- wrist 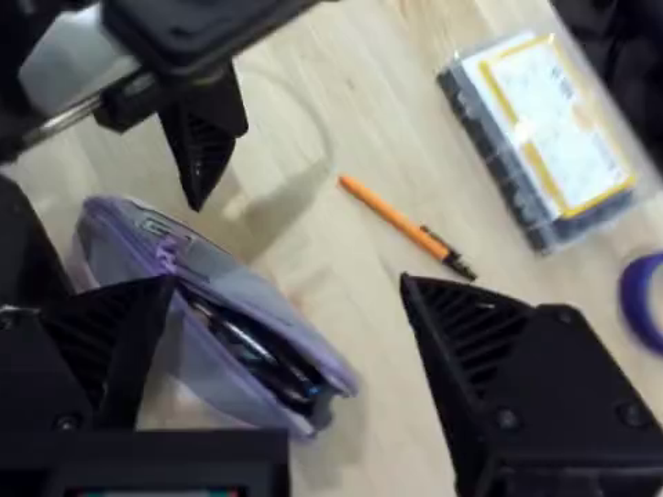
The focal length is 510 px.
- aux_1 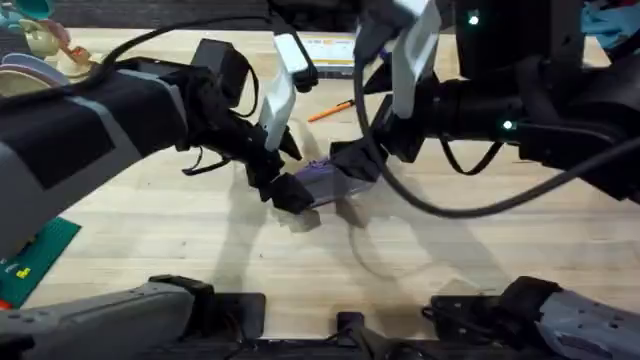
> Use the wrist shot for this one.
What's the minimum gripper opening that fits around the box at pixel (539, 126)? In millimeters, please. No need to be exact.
115 mm
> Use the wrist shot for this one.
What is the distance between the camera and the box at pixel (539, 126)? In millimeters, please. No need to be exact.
450 mm
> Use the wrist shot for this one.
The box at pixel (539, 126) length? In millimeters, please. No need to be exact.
188 mm
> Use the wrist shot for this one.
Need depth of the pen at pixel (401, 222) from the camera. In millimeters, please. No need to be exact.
434 mm
